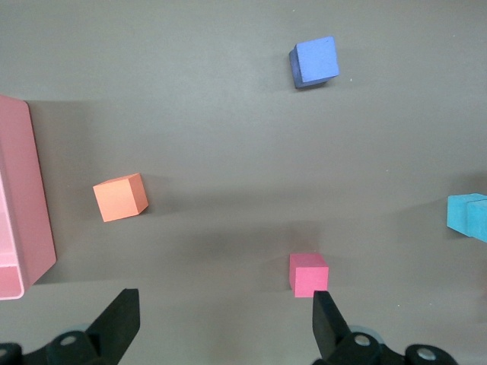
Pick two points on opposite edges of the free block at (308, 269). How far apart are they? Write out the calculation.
Actual span ≈ 7.9 cm
Edges: (308, 253), (308, 296)
Span in the image = 296 − 253 = 43 px
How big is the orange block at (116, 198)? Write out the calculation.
Actual span ≈ 7.9 cm
Edges: (98, 203), (145, 191)
Span in the image = √((145 − 98)² + (203 − 191)²) = 49 px
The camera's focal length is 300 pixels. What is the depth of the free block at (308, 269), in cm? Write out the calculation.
Depth = focal length × actual span ÷ span in the image = 300 × 7.9 ÷ 43 = 55.1 cm
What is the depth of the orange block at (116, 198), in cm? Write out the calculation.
Depth = focal length × actual span ÷ span in the image = 300 × 7.9 ÷ 49 = 48.4 cm
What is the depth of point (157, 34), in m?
0.490
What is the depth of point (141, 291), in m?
0.578
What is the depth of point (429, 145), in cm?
54.4
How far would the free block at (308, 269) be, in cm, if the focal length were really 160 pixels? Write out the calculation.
Depth = focal length × actual span ÷ span in the image = 160 × 7.9 ÷ 43 = 29.4 cm
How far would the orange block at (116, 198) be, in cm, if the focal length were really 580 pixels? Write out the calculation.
Depth = focal length × actual span ÷ span in the image = 580 × 7.9 ÷ 49 = 93.5 cm
